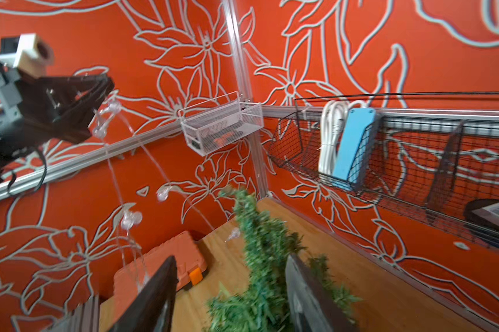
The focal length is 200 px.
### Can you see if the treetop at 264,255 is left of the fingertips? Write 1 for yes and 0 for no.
0

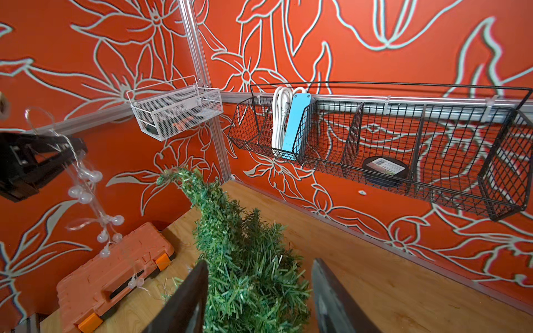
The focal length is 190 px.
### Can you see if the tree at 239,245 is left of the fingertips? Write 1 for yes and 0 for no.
1

